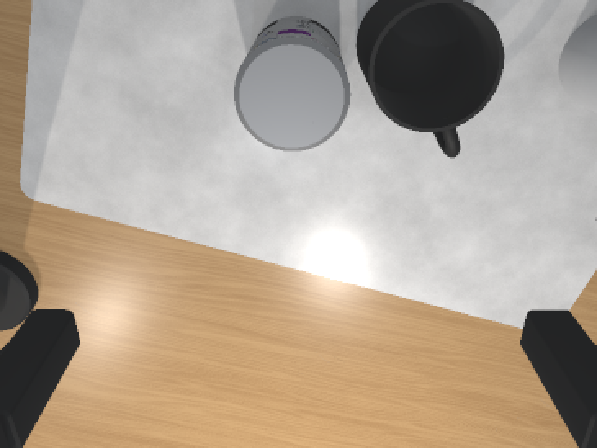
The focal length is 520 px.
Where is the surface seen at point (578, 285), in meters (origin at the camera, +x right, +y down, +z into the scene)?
(0.275, 0.060, 0.517)

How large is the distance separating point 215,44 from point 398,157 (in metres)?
0.183

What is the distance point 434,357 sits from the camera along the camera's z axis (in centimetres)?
56.5

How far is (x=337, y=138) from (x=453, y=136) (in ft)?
0.383

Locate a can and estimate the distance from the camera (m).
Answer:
(293, 85), 0.317 m

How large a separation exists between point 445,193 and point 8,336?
478mm

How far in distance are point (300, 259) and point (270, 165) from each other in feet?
0.333

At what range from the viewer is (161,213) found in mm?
486

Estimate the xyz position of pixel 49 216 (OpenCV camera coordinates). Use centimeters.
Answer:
(-23.7, -0.7, 49.0)

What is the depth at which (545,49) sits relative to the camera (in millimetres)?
410

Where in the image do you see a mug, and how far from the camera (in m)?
(429, 61), 0.411 m

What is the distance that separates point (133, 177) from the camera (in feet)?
1.538

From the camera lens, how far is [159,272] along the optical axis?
1.701 feet

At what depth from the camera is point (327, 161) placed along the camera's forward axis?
1.503 ft

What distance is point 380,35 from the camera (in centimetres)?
31.5

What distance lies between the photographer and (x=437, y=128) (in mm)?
343
